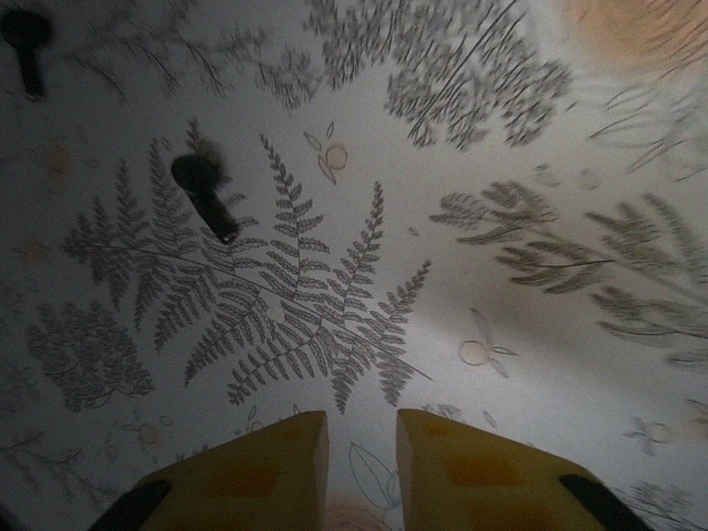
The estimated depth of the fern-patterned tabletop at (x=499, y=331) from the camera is 0.127 meters.
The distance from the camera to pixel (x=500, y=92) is 0.117 meters.
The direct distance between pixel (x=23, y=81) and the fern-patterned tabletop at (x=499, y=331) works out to 0.204 meters.
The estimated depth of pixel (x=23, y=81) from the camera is 0.172 meters.
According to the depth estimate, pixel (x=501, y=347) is 0.127 meters from the camera.
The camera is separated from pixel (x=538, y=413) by 0.126 meters.
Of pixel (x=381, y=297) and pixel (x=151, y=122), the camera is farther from pixel (x=151, y=122).
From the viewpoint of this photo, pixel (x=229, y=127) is 0.148 meters away.
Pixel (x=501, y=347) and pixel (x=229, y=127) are 0.114 meters apart.
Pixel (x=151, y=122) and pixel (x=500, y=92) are 0.123 meters apart.
